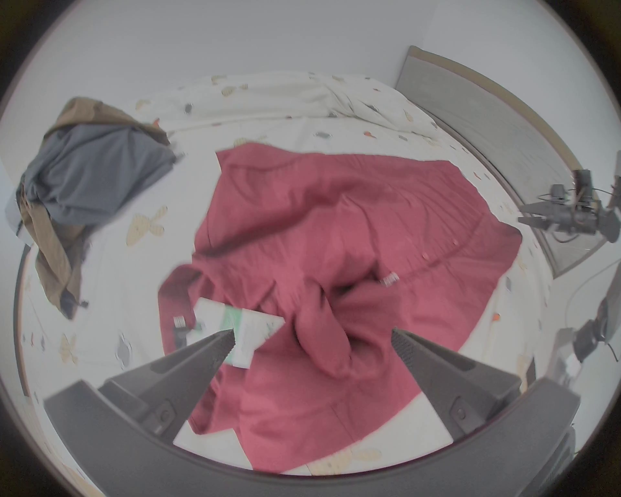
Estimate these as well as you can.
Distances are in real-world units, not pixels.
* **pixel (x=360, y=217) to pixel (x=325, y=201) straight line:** 0.055 m.
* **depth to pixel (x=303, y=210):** 0.206 m.
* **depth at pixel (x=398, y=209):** 0.259 m.
